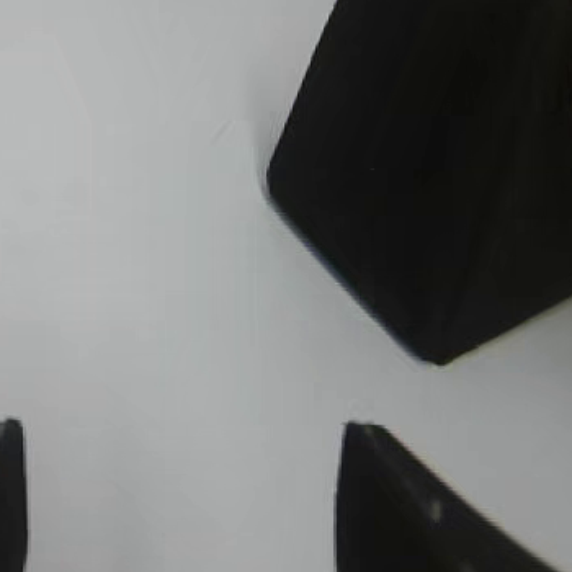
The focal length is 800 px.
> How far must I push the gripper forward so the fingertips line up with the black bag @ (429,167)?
Approximately 24.4 centimetres
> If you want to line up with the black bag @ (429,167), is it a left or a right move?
Right
